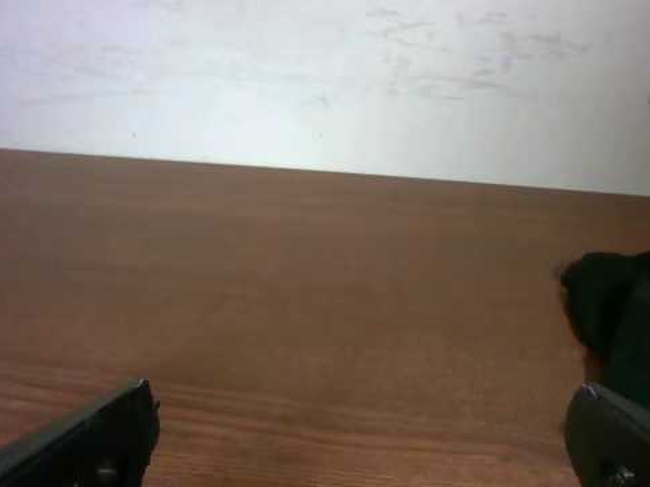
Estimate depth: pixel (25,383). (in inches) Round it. Depth: 12 in.
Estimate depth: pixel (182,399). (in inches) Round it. Depth: 12 in.
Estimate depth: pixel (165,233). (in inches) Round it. Depth: 19 in.
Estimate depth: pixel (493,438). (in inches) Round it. Depth: 11 in.
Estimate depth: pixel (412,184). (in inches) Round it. Depth: 24 in.
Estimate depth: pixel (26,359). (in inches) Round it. Depth: 13 in.
